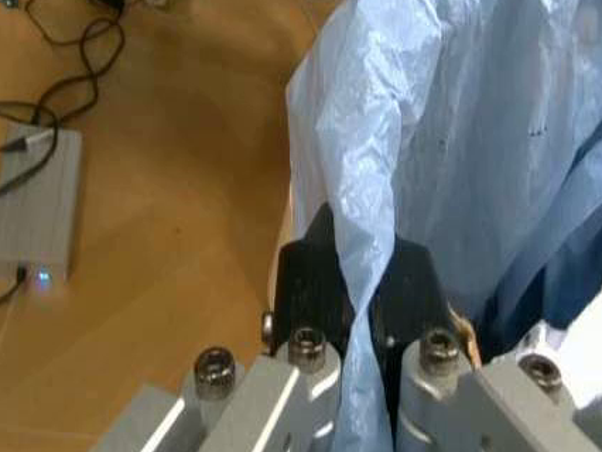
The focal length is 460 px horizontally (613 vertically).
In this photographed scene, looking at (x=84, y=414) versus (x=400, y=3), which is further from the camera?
(x=84, y=414)

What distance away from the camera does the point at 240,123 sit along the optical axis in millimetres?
1204

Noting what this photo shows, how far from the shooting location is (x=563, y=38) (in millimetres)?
142

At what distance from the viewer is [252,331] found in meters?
0.93

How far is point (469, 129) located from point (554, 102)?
0.03m

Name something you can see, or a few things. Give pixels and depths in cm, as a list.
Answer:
- blue bag [539,102]: 15.0 cm

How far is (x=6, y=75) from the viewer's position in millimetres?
1039

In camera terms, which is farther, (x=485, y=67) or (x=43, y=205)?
(x=43, y=205)

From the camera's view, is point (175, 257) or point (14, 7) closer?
point (175, 257)

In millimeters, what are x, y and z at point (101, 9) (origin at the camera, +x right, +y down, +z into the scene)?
(-537, -439, 1239)

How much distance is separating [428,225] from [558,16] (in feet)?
0.22

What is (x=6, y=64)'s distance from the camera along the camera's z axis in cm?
105.6

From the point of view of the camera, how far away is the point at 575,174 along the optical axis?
6.53 inches

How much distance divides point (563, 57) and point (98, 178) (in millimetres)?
993

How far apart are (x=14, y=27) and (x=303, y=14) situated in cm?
84.0

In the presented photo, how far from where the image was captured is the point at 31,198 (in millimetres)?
874

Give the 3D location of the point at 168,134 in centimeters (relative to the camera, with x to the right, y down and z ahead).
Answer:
(-31.7, -16.5, 111.0)

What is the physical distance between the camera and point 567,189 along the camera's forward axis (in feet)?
0.55
